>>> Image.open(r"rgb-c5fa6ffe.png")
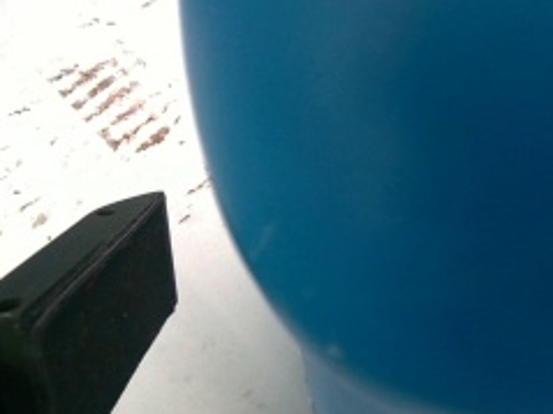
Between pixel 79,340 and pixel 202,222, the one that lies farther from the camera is pixel 202,222.
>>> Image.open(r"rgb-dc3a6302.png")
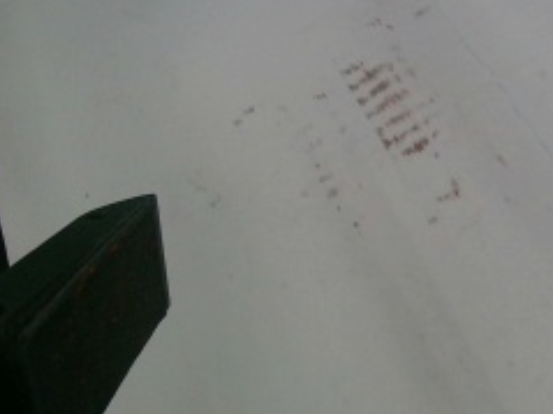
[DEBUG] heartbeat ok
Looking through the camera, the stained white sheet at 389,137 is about 28 cm away.
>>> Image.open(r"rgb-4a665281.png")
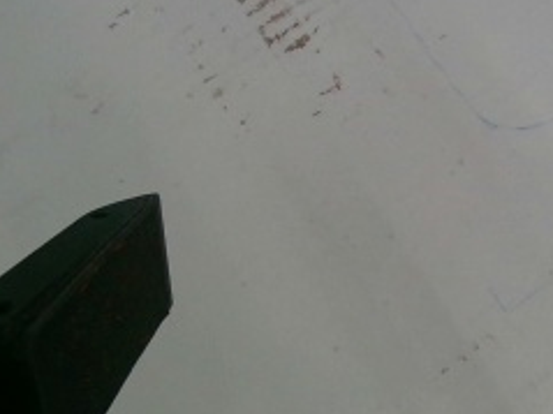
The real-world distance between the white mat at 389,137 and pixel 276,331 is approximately 12 cm.
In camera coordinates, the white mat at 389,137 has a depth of 27 cm.
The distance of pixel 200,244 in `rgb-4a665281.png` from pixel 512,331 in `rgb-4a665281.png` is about 17 cm.
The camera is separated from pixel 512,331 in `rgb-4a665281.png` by 25 cm.
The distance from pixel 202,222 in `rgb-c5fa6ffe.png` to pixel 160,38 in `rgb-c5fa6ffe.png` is 11 cm.
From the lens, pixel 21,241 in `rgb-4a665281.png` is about 29 cm away.
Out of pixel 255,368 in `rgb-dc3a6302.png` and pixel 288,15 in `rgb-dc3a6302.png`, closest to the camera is pixel 255,368 in `rgb-dc3a6302.png`.
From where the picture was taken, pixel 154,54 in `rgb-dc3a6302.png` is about 34 cm away.
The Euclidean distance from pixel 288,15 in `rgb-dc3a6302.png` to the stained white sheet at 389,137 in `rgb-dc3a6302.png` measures 11 cm.
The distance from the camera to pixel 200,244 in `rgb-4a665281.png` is 28 cm.
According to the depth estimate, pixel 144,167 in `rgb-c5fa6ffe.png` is 22 cm from the camera.
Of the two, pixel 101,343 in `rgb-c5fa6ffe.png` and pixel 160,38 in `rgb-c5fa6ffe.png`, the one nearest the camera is pixel 101,343 in `rgb-c5fa6ffe.png`.
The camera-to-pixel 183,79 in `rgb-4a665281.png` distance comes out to 29 cm.
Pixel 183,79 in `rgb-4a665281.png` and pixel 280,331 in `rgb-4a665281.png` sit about 15 cm from each other.
